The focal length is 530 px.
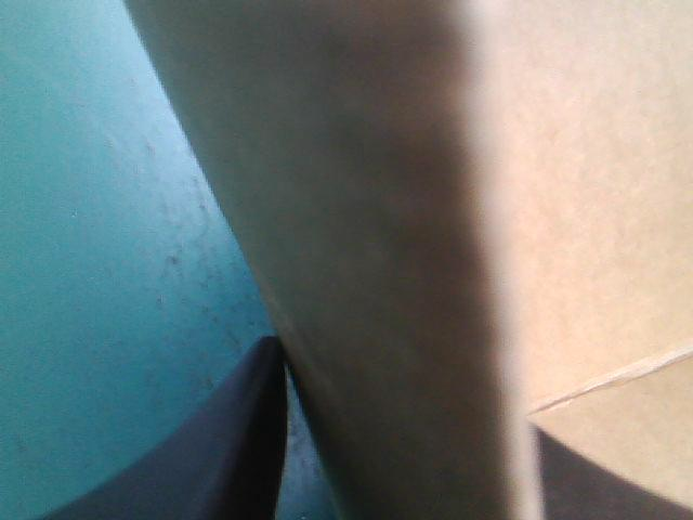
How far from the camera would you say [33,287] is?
234 millimetres

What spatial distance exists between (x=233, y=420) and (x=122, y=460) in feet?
0.62

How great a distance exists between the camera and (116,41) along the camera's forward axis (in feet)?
0.79

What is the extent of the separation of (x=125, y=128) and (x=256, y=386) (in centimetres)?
18.6

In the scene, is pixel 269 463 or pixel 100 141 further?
pixel 100 141

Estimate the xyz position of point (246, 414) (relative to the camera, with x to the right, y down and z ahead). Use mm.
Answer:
(-15, 29, 85)

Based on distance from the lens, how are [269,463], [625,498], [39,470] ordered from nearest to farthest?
[625,498] < [269,463] < [39,470]

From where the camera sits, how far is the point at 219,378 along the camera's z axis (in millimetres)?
247

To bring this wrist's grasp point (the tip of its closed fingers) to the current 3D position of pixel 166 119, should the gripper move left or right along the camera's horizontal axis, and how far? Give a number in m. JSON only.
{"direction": "left", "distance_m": 0.082}

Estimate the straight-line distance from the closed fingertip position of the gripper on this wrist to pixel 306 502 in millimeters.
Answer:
164

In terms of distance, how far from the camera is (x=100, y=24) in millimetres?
241

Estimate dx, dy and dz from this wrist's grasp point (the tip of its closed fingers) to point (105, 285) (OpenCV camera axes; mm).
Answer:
(-107, -8, 119)

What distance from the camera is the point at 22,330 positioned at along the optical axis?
9.14 inches

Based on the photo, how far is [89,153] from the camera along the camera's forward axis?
0.785 ft

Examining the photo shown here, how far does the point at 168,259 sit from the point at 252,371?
16.0cm

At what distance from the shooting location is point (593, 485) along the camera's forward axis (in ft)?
0.21

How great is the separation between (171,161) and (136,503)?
0.661 feet

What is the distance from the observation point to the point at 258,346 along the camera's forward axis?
0.11 m

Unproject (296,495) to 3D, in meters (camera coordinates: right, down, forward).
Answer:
(-0.022, 0.123, 0.252)

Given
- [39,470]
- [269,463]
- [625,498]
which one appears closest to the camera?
[625,498]

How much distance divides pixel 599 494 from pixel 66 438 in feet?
0.77

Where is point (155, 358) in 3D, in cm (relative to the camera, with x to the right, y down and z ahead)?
(-8.4, 5.6, 24.2)

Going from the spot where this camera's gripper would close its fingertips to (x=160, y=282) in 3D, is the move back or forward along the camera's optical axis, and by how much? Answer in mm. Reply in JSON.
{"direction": "forward", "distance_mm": 124}

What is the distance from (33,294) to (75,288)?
17mm

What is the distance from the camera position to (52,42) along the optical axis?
9.34 inches

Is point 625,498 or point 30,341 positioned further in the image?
point 30,341
